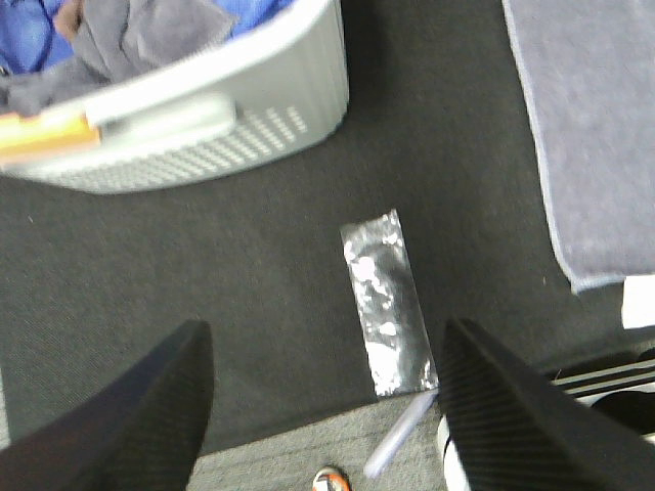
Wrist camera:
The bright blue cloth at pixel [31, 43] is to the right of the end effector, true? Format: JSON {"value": false}
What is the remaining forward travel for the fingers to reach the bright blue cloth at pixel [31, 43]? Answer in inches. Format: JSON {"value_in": 11.4}
